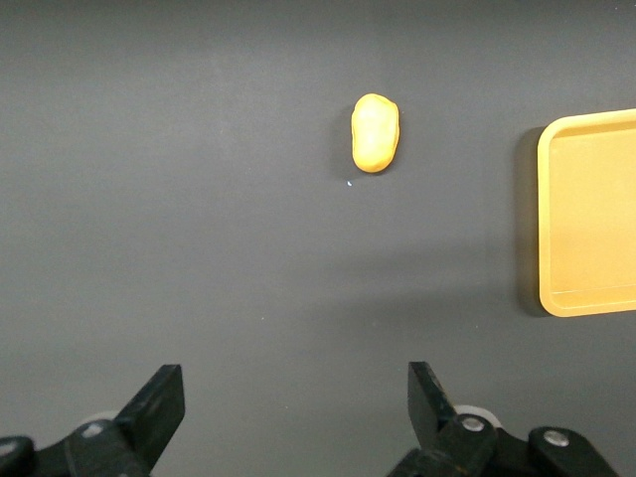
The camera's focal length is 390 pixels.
- Compute the x-y correction (end-effector frame, no approach) needed to point the gripper at the potato.
- Right: 7.6 cm, up: 16.7 cm
- How far should I advance the hand so its fingertips are level with the potato?
- 31.0 cm
